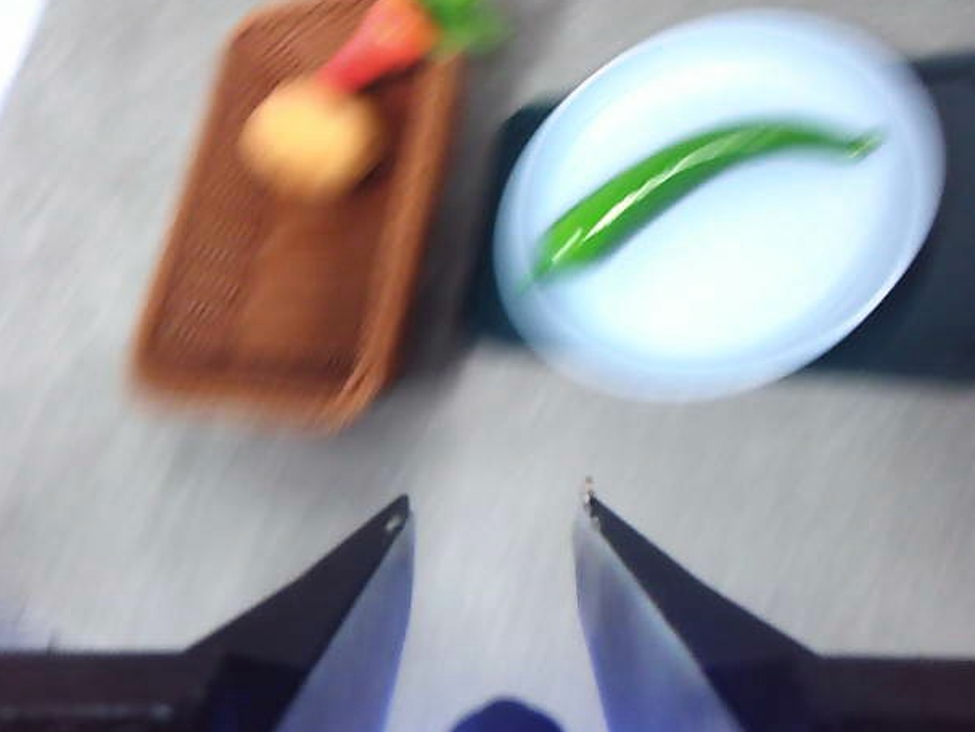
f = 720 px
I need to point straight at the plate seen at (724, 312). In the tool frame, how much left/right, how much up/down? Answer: 108 millimetres right, 25 millimetres down
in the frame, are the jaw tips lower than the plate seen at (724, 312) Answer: yes
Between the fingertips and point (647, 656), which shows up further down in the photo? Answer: point (647, 656)
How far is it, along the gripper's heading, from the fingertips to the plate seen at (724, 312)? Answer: 226 millimetres
